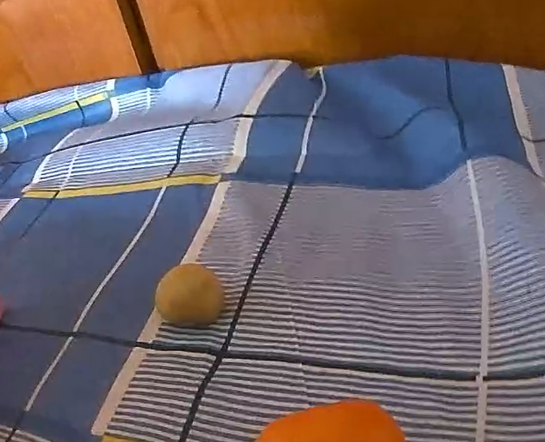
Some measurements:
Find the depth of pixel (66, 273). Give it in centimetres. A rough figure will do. Depth: 24 cm.
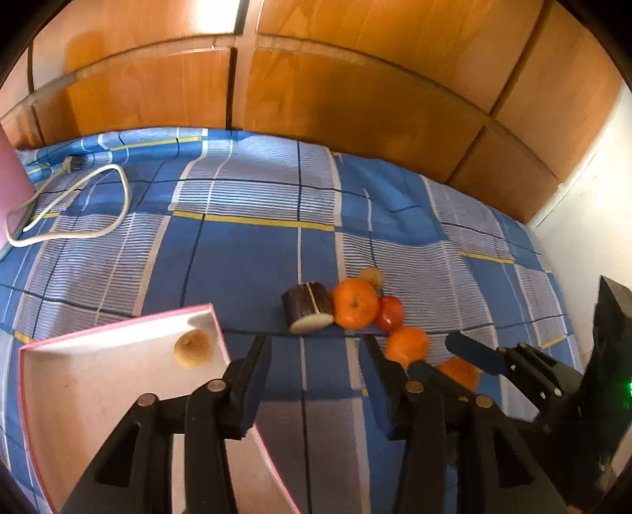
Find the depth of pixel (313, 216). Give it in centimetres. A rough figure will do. Depth: 24 cm.
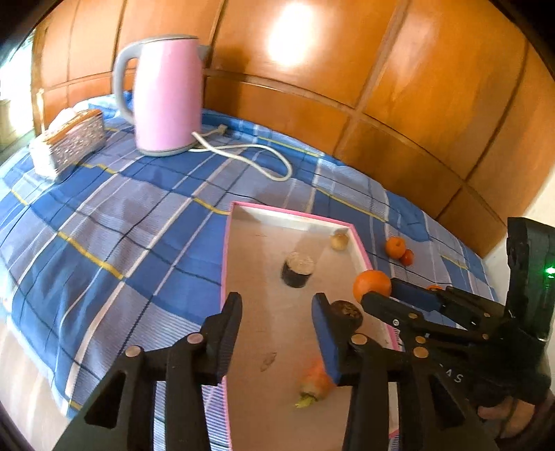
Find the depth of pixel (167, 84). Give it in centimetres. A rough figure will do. Depth: 25 cm.
